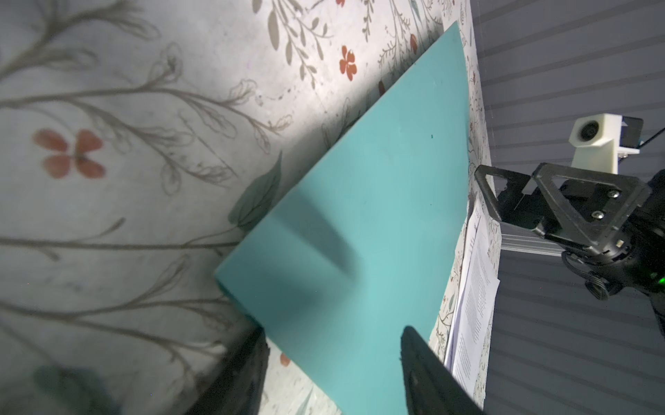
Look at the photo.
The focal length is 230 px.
Would the tool's pointing direction hit within 3 cm of the teal folder at [338, 271]?
Options: Yes | No
Yes
Question for the scene: gripper goes 5 cm ahead in its facing direction — is the teal folder at [338, 271] still beyond it?
Options: No | Yes
No
